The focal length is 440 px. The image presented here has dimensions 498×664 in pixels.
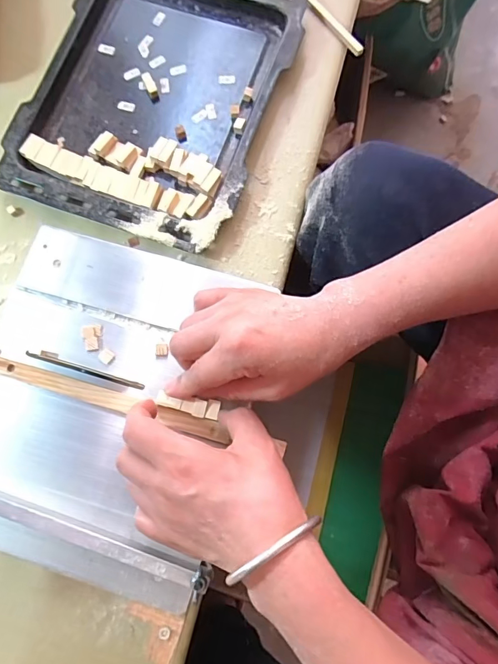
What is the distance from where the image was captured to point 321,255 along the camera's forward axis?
1.429ft

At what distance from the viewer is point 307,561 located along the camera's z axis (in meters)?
0.246

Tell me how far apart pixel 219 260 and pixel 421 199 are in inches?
8.29

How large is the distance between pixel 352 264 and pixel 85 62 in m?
0.419

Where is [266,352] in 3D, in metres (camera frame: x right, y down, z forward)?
(0.011, 0.014, 0.287)

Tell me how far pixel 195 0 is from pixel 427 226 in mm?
435

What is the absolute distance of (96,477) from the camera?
0.341 m

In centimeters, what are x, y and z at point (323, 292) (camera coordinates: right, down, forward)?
(5.5, -2.9, 32.8)

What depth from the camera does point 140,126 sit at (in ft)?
1.704

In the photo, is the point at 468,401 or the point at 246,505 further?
the point at 468,401

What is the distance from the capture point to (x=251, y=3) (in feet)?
1.760

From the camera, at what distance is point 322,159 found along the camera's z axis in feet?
3.248

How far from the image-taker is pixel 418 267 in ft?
1.012

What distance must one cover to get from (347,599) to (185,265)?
275 millimetres

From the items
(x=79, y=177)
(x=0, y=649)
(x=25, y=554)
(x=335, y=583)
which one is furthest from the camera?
(x=79, y=177)

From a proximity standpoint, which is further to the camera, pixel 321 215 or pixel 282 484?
pixel 321 215

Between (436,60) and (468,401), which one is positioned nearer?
(468,401)

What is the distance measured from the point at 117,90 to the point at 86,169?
123 millimetres

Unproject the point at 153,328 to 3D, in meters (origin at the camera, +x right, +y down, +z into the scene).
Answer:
(-0.082, -0.002, 0.370)

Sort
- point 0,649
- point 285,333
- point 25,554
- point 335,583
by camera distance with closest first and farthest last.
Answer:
point 335,583 → point 285,333 → point 25,554 → point 0,649

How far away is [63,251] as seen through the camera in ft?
1.274

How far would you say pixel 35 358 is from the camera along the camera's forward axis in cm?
36.3

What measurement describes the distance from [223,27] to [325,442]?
22.89 inches
